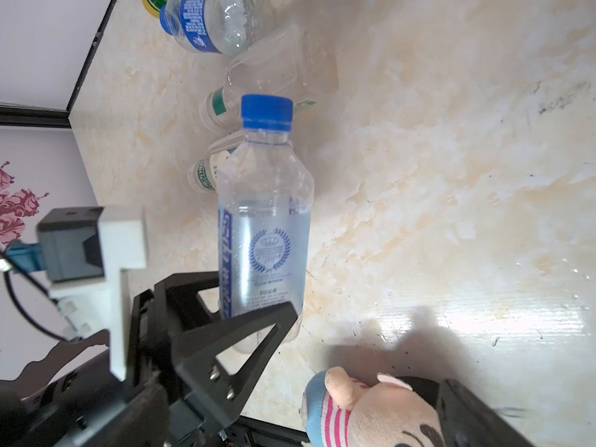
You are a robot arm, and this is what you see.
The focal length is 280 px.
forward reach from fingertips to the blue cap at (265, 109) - 113 mm
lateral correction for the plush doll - right by 61 mm
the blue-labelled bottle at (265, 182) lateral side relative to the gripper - left
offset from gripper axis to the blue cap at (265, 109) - left by 19 mm, up by 76 mm
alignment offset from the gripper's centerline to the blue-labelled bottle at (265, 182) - left by 19 mm, up by 41 mm
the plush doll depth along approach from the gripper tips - 77 mm
